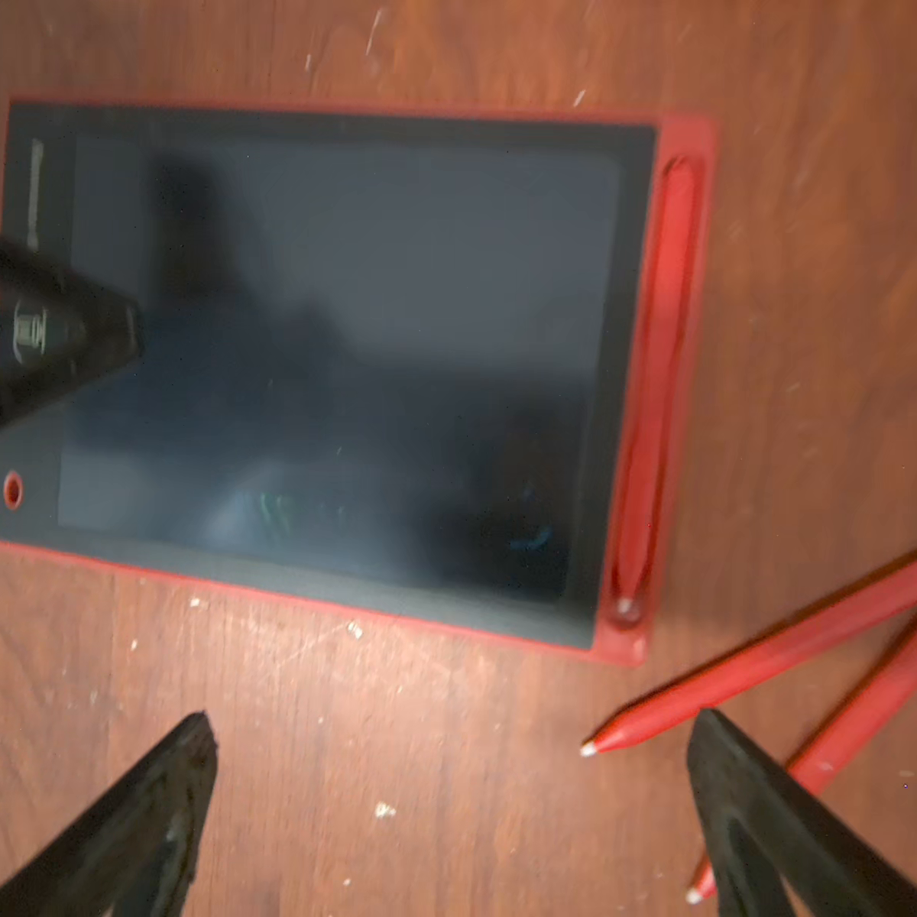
### In the robot's wrist image, does the tool tip move up or down to aim at the writing tablet at [335, 358]?
Up.

### Are the gripper fingertips closer than 6 inches to the stylus at [787, 650]? (yes/no)
Yes.

### Along the gripper's pointing direction, how far is the fingertip plane from the writing tablet at [335, 358]?
Approximately 3.5 inches.

### what's the side-to-side gap from the fingers to the writing tablet at [335, 358]
Left: 1.5 inches.

